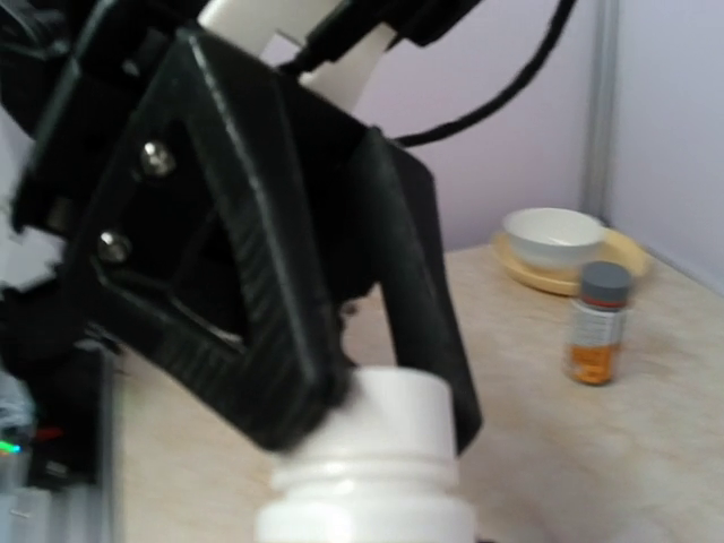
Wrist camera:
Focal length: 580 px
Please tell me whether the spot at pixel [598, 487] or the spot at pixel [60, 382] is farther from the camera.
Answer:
The spot at pixel [60, 382]
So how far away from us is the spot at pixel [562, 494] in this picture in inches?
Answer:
~16 inches
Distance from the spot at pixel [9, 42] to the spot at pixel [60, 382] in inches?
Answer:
~14 inches
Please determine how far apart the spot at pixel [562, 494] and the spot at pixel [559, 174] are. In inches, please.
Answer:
~23 inches
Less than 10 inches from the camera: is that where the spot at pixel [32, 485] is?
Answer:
No
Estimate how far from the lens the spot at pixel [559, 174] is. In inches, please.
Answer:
~34 inches
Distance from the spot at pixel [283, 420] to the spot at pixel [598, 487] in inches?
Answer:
~16 inches
